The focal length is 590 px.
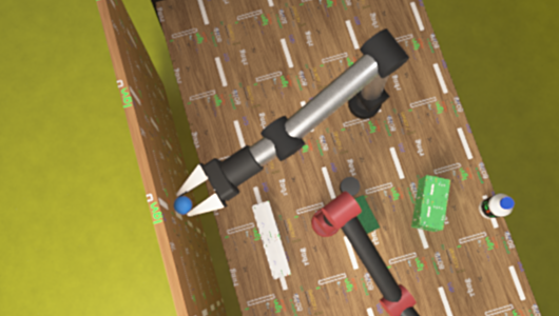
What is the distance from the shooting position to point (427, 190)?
1500 mm

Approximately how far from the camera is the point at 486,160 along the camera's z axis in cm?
234.8

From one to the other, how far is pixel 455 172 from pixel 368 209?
261mm

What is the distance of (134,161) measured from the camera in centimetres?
229.7

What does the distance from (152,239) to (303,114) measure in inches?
48.34

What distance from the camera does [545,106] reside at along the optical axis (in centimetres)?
239.9

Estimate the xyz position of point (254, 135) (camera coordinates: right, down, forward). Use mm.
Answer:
(-67, -61, 1591)

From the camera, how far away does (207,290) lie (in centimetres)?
169.7

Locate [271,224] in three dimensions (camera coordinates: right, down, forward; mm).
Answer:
(-21, 171, 1506)

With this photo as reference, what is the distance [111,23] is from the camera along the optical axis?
1254mm

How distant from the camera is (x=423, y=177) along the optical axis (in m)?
1.536

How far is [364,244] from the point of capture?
1267mm

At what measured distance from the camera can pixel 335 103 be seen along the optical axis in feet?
3.934

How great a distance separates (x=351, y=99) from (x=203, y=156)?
42.5 cm

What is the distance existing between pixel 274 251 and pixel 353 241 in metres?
0.292

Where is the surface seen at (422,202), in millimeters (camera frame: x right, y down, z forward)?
(355, 112, 1494)
